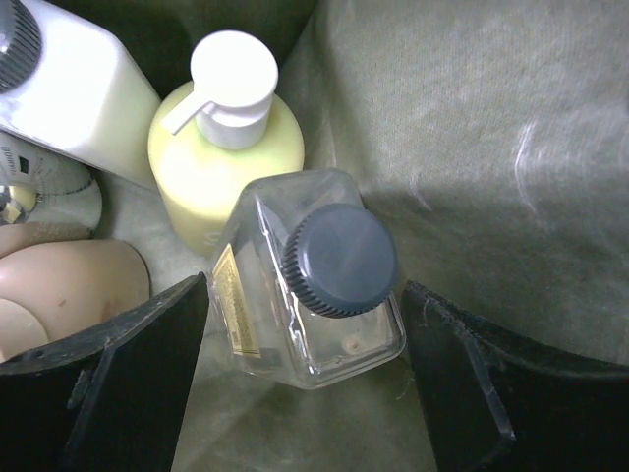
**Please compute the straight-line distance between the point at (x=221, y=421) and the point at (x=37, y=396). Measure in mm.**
161 mm

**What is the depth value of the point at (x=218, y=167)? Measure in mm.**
170 mm

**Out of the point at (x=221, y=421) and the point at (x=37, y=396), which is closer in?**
the point at (x=37, y=396)

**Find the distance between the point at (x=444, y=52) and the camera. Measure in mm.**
105 mm

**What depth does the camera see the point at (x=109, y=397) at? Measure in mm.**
80 mm

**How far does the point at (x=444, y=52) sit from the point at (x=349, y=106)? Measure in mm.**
49 mm

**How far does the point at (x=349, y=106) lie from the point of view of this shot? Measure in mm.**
150 mm

